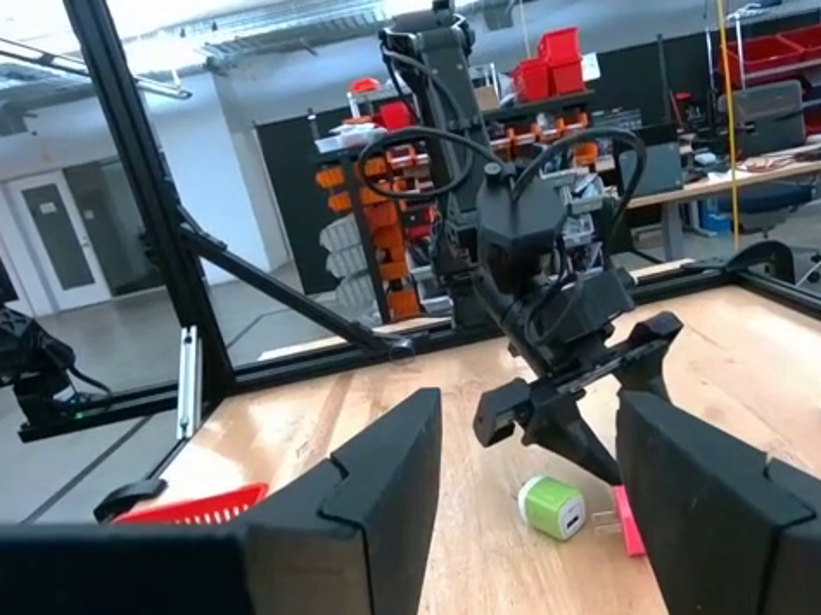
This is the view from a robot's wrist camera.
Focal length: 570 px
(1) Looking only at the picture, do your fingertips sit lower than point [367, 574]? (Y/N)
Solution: N.
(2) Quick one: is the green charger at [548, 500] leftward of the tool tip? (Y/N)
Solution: N.
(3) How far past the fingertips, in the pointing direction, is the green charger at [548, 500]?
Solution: 20.0 centimetres.
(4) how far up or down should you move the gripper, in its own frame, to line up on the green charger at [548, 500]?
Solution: Down 18.1 centimetres.
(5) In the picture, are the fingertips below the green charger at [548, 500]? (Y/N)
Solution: N.
